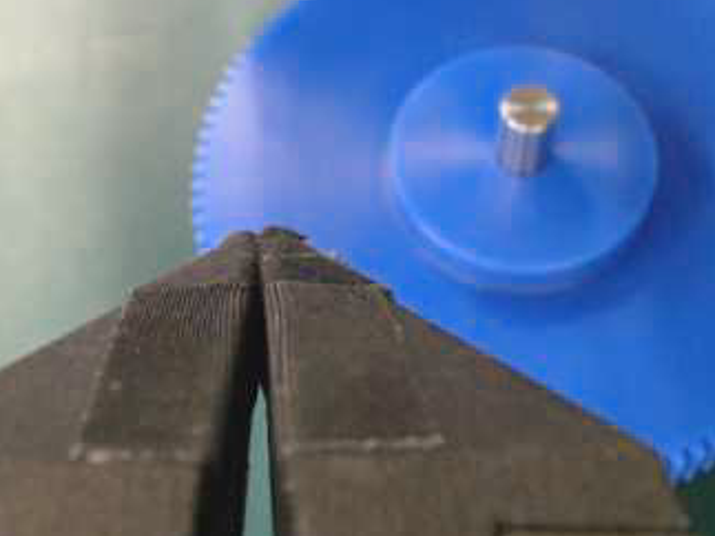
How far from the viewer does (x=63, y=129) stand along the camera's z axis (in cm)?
40.6

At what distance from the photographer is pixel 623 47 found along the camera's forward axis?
13.75 inches

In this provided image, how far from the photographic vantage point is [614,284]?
0.32 meters

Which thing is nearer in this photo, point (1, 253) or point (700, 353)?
point (700, 353)

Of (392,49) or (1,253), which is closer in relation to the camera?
(392,49)

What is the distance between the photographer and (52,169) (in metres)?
0.40

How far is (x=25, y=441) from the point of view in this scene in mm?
94

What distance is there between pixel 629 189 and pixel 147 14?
0.563 ft

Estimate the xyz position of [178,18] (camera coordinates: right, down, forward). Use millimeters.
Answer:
(-53, -74, 423)

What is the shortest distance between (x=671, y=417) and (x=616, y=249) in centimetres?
3.8

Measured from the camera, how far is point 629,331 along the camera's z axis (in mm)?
314

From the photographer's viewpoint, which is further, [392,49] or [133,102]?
[133,102]

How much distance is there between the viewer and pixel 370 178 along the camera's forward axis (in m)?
0.33

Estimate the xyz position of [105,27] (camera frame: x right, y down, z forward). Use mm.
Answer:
(-75, -71, 423)

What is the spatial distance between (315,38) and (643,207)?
0.298 feet

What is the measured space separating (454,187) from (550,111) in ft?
0.09

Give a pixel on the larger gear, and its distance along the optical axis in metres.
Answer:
(543, 191), 0.320 metres

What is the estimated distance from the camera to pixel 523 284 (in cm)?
31.4
